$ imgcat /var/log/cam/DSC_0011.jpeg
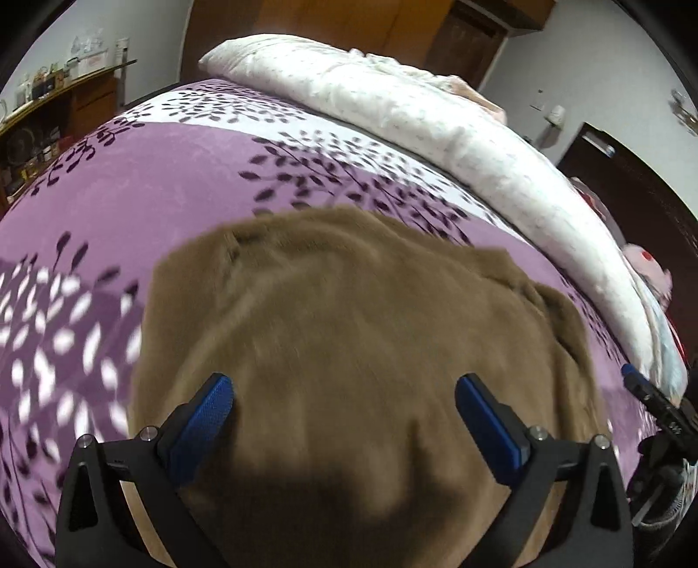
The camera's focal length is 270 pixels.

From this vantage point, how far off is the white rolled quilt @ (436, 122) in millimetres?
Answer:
406mm.
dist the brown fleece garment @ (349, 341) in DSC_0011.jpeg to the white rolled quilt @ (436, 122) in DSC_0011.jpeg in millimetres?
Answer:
461mm.
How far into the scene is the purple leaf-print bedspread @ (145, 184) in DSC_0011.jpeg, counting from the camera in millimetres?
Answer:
221mm.
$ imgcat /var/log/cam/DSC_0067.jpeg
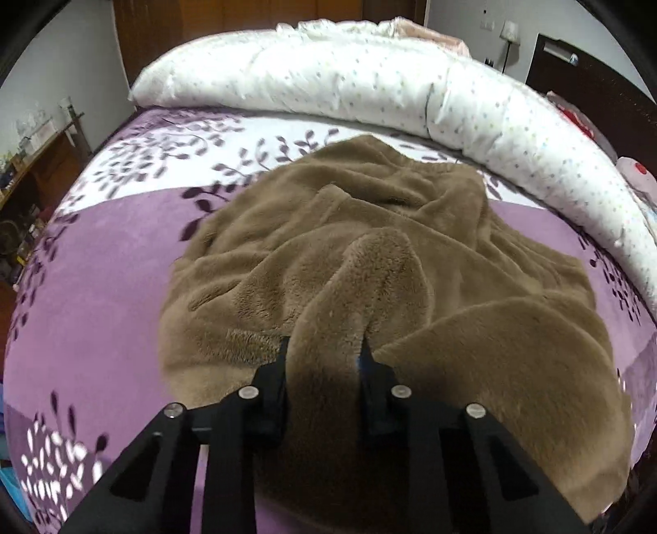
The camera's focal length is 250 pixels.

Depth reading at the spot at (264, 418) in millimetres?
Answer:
72mm.
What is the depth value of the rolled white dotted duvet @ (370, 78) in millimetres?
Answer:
291mm.
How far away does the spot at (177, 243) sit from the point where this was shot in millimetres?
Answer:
227mm.
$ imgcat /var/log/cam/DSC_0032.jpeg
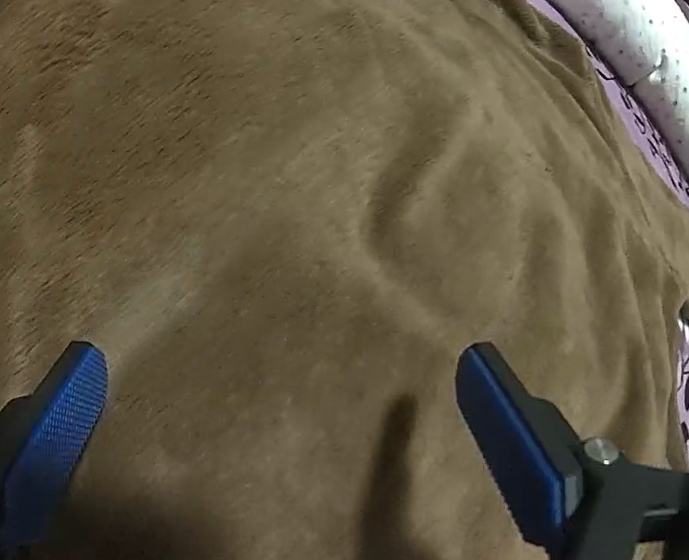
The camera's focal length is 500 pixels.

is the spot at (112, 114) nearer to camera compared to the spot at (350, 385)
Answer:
Yes.
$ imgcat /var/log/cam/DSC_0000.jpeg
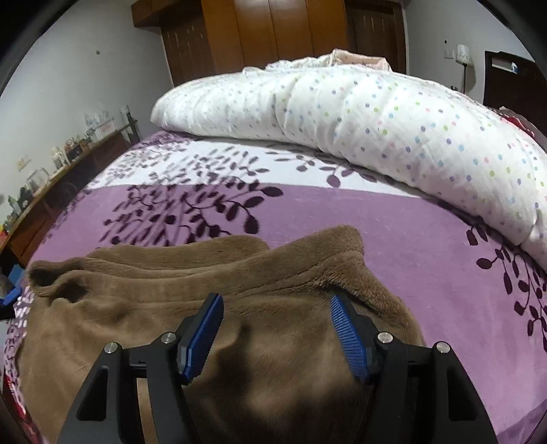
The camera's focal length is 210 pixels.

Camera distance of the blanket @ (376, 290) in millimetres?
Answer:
117mm.
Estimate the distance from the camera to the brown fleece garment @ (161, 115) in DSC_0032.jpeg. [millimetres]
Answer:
124mm.
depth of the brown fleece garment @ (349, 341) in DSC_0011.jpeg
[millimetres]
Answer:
178mm.
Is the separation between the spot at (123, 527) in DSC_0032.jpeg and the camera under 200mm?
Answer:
Yes.
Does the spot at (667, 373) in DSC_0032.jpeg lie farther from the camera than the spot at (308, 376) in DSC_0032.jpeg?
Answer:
Yes.
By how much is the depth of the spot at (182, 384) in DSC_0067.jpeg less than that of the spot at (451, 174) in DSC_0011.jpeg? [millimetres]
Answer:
366mm.
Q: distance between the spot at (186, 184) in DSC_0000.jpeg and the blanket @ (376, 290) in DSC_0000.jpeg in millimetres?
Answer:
349mm.
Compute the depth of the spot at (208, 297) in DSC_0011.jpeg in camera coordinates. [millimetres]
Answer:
158mm.
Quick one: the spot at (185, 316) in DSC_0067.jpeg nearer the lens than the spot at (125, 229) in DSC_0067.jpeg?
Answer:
Yes.
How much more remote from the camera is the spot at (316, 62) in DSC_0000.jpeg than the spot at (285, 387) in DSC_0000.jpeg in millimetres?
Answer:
457mm.
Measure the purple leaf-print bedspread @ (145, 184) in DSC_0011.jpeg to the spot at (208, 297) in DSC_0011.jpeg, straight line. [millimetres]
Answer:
198mm.
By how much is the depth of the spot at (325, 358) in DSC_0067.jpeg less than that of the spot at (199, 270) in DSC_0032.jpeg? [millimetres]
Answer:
24mm.
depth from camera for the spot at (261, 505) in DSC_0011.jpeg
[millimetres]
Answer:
103mm.
